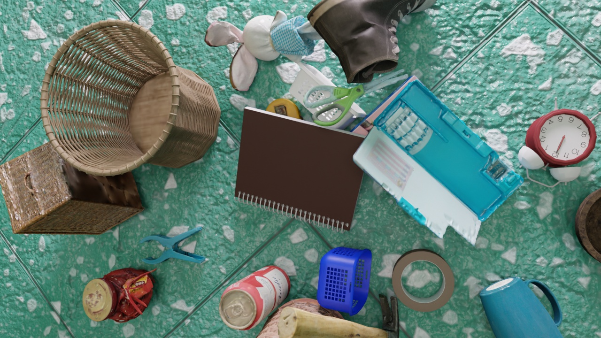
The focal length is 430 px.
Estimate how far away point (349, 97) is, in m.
0.639
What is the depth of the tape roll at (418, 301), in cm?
68.2
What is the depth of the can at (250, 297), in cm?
66.9
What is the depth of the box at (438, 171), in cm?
64.2
